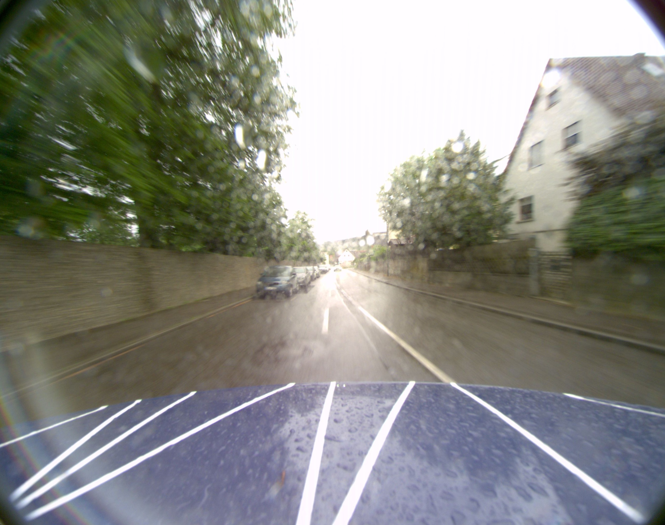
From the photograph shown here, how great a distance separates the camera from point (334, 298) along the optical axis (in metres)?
11.4

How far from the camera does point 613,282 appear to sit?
583 centimetres

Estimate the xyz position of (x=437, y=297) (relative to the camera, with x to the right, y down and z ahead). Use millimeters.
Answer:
(4564, 1425, 10240)

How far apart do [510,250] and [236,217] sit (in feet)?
37.0

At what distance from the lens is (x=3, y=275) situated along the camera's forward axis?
4.42 meters

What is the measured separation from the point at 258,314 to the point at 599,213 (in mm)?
10151

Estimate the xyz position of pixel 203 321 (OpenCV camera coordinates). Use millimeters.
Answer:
(-3884, 1671, 6934)

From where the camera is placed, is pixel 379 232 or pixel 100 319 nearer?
pixel 100 319

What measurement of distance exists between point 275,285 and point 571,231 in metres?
10.4

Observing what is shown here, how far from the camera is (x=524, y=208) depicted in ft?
45.3

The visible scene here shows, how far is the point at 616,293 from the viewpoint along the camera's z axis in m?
5.77

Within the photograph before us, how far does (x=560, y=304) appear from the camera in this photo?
7.31 m

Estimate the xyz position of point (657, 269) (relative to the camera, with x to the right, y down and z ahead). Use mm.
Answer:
(7057, 90, 5085)

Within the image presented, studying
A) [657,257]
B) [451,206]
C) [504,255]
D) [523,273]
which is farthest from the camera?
[451,206]

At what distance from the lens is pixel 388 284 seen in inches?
690

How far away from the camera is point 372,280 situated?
953 inches

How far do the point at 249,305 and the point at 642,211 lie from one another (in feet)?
38.8

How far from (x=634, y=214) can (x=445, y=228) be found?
256 inches

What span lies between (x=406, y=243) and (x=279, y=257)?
12992 mm

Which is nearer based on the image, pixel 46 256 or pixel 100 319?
pixel 46 256

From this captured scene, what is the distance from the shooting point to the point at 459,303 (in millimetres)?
8737

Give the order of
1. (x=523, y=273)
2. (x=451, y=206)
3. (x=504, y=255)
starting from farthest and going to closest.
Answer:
(x=451, y=206) > (x=504, y=255) > (x=523, y=273)

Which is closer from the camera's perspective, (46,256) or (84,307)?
(46,256)
